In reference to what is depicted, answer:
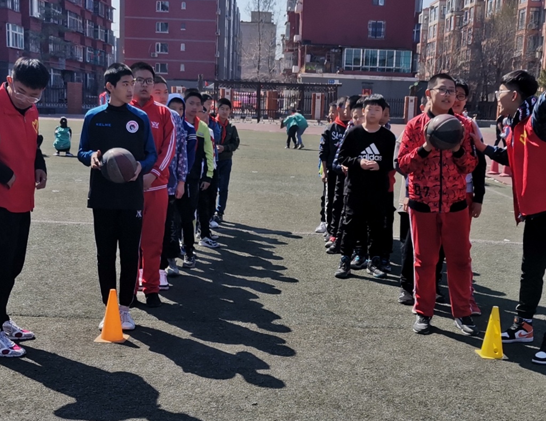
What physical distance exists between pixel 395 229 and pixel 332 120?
274cm

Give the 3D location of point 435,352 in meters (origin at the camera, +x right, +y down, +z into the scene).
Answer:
(1.30, 1.14, 6.19)

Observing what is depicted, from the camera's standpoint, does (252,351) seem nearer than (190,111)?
Yes

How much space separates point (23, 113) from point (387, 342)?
3383 mm

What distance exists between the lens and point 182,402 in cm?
489

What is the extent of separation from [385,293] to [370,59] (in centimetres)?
7077

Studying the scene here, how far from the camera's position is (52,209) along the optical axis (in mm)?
12983

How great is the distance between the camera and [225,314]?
714cm

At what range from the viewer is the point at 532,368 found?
5.91m

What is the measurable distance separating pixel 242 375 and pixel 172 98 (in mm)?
4332

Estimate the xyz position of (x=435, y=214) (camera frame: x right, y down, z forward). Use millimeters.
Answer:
(1435, 37, 6837)

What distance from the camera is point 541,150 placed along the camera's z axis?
596 cm

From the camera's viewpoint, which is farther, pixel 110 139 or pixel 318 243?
pixel 318 243

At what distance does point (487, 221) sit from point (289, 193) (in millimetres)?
4853

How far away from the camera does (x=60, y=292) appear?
7.61 m

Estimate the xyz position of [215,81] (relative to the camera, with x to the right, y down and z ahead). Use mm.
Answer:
(-4580, -10263, 61843)

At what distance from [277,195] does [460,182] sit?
406 inches

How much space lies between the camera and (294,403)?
496 cm

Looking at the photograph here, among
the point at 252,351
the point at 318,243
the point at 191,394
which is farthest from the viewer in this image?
the point at 318,243

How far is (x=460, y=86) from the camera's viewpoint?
743 cm

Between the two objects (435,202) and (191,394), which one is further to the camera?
(435,202)

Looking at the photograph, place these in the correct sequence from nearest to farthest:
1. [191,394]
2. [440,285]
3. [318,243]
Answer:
[191,394], [440,285], [318,243]

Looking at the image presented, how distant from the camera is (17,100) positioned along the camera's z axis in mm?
5535
